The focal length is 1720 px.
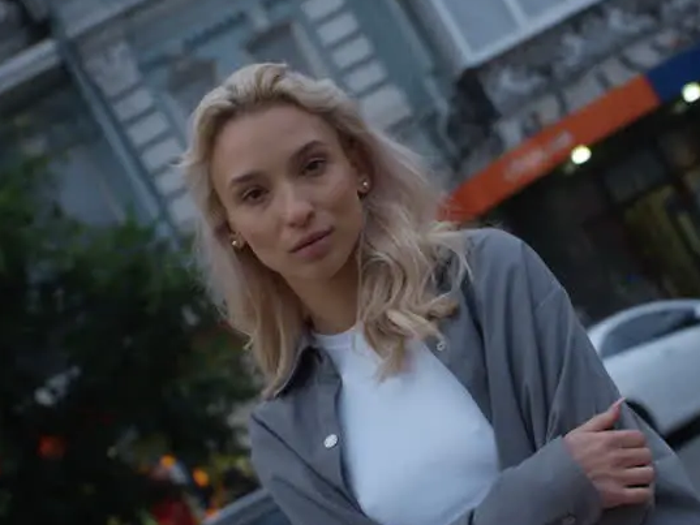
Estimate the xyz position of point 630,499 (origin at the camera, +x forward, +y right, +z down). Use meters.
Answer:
(2.21, 0.36, 0.31)

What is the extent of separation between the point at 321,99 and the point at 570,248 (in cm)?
2283

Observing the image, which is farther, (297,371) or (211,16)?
(211,16)

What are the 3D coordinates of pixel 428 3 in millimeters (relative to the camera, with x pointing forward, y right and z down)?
(23384, 1062, -3520)

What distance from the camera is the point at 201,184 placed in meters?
2.58

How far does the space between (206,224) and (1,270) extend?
15575mm

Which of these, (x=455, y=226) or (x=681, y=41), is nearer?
(x=455, y=226)

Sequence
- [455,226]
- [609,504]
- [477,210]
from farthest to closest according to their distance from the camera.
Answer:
1. [477,210]
2. [455,226]
3. [609,504]

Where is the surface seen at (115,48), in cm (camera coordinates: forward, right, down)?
(2428, -322, -295)

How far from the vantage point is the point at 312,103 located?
2.49 metres

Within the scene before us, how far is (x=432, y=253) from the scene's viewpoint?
2502 millimetres

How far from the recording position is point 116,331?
19.1 metres

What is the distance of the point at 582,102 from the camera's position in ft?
76.3

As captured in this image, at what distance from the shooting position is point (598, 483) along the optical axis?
219 centimetres

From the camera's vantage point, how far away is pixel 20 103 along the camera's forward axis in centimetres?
2480

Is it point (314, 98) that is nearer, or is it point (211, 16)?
point (314, 98)

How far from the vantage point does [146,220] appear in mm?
24460

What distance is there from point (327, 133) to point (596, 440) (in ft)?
2.02

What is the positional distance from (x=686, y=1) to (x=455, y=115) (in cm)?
354

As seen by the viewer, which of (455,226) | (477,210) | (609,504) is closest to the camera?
(609,504)

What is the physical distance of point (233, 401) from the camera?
1963cm

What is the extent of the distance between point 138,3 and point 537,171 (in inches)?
235

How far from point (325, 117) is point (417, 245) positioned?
9.1 inches
